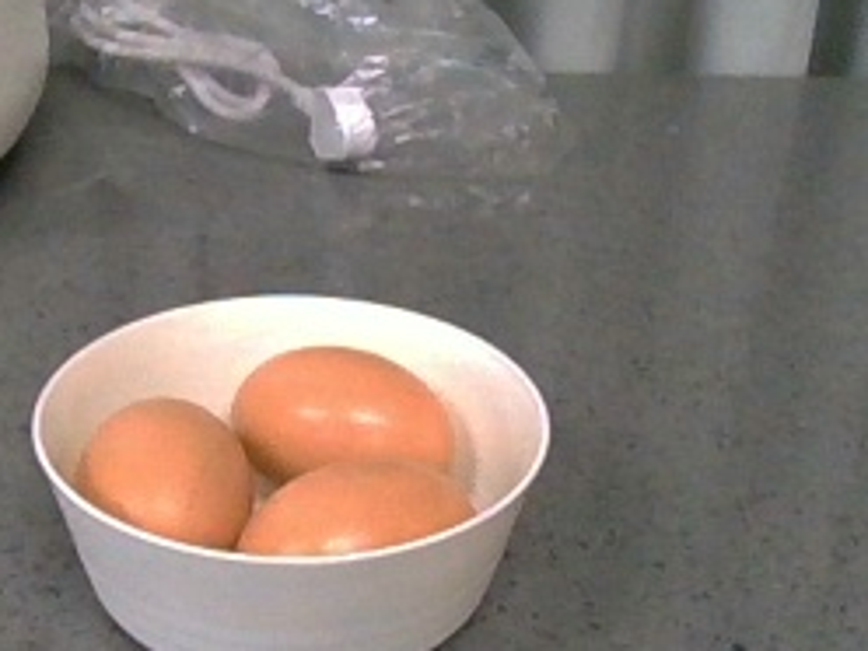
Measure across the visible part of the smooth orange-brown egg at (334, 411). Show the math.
Actual size: about 5.2 cm
Endpoints: (232, 420), (441, 402)
Size in the image = sqrt((441 - 232)^2 + (420 - 402)^2) = 210 px
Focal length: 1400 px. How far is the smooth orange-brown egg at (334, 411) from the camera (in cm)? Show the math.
Distance = focal length * actual size / size in the image = 1400 * 5.2 / 210 = 34.7 cm
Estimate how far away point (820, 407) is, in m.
0.413
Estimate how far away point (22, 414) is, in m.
0.410
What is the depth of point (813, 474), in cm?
38.2
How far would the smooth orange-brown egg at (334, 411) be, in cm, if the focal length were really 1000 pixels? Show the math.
Distance = focal length * actual size / size in the image = 1000 * 5.2 / 210 = 24.8 cm
